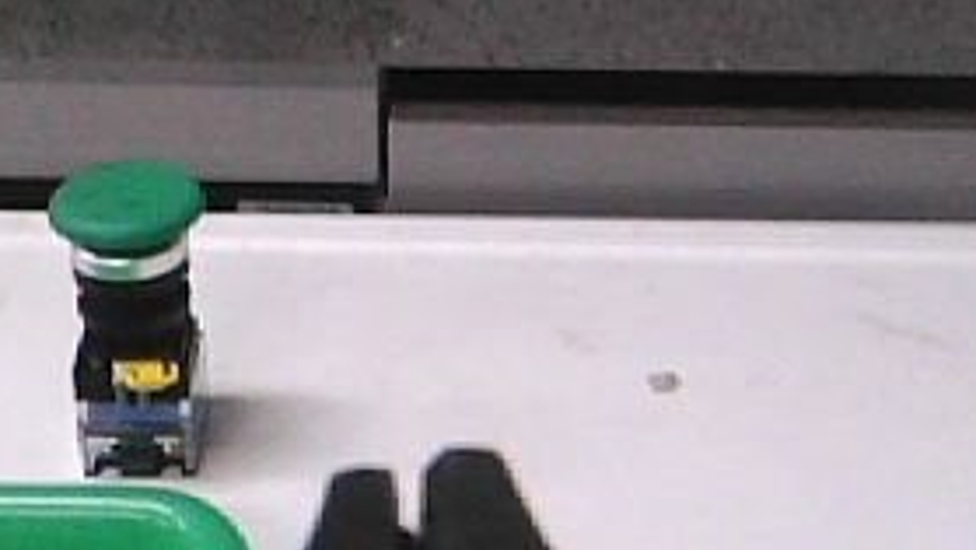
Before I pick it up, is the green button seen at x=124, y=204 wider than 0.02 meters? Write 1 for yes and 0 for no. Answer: 1
